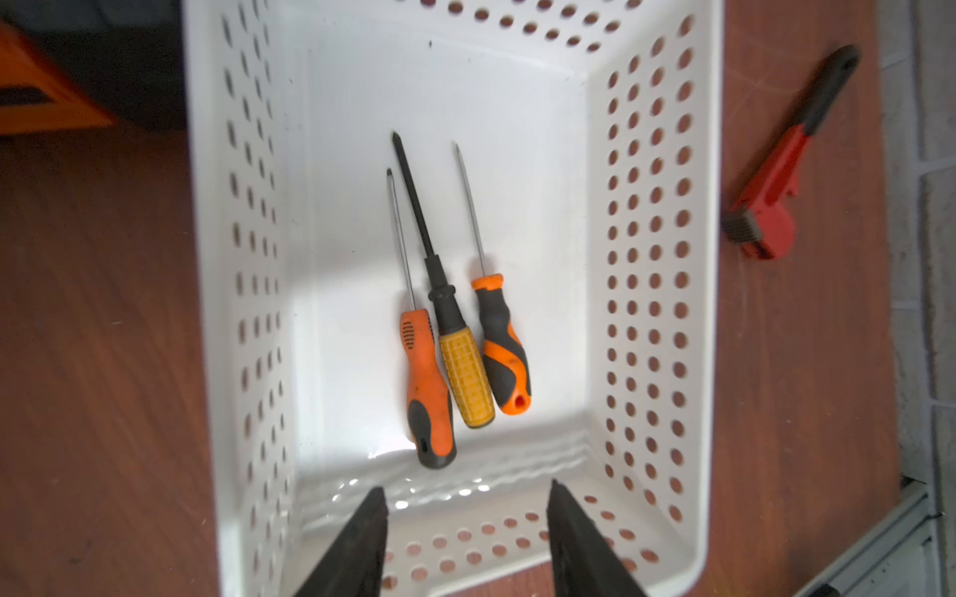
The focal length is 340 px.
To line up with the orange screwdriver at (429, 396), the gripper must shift left.
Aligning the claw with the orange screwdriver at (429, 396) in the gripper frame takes 21 mm to the left and 36 mm down.
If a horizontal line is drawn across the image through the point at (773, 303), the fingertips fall below it.
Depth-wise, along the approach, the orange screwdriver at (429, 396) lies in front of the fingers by 82 mm.
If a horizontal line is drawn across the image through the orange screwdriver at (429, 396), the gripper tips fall below it.
